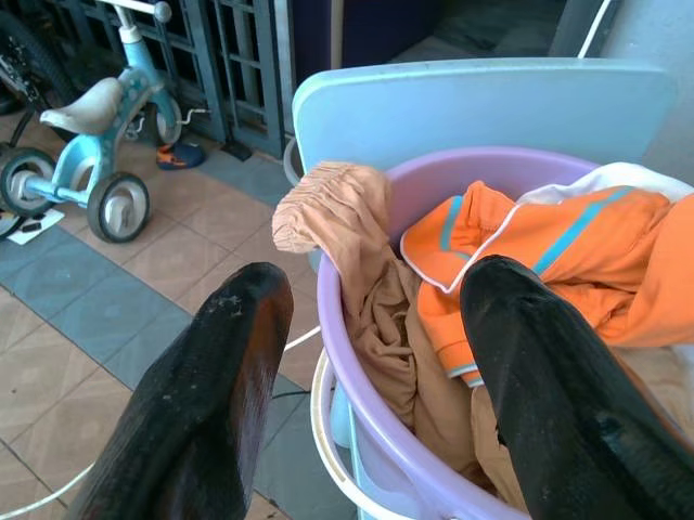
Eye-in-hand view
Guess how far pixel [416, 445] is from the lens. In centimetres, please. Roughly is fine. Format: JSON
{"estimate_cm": 22}
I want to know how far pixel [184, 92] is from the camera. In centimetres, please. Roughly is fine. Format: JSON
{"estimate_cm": 132}
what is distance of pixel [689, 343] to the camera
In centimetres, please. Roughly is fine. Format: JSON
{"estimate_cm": 31}
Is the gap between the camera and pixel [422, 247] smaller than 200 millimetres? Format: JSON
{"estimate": false}
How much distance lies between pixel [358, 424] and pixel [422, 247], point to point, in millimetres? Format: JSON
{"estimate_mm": 177}
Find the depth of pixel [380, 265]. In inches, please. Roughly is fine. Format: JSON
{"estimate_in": 14}
